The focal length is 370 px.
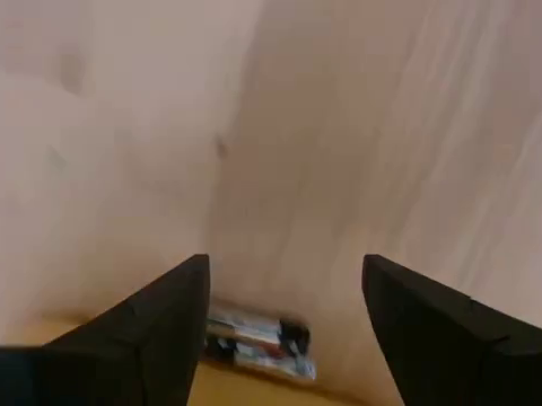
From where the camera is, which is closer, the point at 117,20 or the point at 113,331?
the point at 113,331

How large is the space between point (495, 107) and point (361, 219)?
0.182 ft

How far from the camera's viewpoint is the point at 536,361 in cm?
4.9

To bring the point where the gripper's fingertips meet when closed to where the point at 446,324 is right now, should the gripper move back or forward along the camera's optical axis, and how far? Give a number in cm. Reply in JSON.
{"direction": "back", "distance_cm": 4.1}

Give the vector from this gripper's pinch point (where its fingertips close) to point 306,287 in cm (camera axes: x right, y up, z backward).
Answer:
(0.6, -1.1, -2.6)

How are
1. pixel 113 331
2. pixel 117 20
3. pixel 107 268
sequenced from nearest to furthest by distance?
pixel 113 331
pixel 117 20
pixel 107 268

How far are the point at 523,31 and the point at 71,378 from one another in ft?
0.468

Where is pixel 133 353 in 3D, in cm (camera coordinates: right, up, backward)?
(-2.1, -2.3, -5.5)

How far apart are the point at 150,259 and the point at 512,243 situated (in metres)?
0.131

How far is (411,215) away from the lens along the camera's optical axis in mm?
129

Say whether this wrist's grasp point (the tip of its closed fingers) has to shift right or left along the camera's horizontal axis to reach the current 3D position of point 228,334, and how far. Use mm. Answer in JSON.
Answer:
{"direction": "left", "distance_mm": 23}

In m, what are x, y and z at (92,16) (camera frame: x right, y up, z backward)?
(-0.054, 0.056, -0.108)

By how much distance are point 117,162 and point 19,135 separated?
0.033 m

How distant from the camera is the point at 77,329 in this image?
0.062m

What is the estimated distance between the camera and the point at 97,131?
0.118 m

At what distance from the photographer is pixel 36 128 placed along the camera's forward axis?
11.7cm

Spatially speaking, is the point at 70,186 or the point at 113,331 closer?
the point at 113,331

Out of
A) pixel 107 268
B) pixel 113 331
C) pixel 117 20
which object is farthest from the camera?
pixel 107 268

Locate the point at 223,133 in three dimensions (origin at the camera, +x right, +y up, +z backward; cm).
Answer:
(-1.6, 2.3, -11.9)

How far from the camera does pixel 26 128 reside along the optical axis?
4.61 inches

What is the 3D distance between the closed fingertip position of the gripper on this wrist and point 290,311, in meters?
0.036

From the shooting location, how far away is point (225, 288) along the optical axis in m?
0.135

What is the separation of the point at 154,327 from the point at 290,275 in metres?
0.077

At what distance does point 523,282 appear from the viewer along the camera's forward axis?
137 millimetres

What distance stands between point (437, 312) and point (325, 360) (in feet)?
0.282

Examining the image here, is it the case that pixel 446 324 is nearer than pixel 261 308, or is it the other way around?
pixel 446 324

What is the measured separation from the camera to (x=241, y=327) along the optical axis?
13.6 cm
